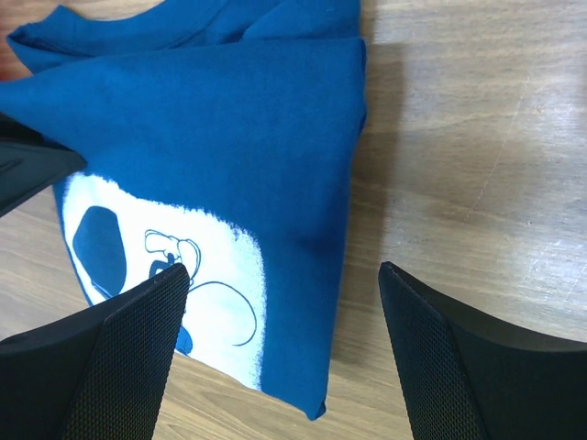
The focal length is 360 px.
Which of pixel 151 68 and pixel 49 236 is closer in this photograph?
pixel 151 68

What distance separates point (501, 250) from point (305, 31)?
0.133 metres

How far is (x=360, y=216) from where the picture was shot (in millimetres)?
193

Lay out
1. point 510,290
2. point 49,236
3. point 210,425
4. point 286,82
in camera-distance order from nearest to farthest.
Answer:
point 286,82 → point 510,290 → point 210,425 → point 49,236

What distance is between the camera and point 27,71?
0.286m

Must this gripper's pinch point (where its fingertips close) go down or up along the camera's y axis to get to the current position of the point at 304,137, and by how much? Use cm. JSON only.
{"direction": "up", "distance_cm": 5.5}

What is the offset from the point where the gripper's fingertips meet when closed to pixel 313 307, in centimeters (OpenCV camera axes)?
(1.4, 2.2, 2.6)

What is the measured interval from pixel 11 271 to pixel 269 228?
1.347 ft

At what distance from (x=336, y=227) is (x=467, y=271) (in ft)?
0.232

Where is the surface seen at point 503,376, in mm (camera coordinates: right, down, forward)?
(36, 26, 61)

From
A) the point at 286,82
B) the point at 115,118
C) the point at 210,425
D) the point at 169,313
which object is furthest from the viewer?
the point at 210,425

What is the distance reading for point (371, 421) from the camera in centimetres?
23.3

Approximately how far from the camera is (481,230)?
0.167 metres

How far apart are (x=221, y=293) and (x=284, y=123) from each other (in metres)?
0.103

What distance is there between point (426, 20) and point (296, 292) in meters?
0.135

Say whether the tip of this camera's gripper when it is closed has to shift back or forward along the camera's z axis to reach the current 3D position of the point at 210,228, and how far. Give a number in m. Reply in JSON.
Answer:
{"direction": "forward", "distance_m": 0.049}

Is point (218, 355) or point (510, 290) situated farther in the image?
point (218, 355)

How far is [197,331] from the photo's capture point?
21.4 cm

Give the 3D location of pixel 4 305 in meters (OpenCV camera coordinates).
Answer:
(-0.381, 0.109, 0.464)

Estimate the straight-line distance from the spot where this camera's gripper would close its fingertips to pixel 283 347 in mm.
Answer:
60

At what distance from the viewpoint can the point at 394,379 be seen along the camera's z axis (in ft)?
0.705

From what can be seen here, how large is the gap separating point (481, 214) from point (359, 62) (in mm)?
88

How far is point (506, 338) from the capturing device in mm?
71

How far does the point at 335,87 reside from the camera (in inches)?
5.55

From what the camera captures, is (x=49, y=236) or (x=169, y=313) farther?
(x=49, y=236)

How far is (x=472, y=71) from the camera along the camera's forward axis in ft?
0.489

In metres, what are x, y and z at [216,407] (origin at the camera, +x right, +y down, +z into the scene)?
(-0.068, 0.160, 0.308)
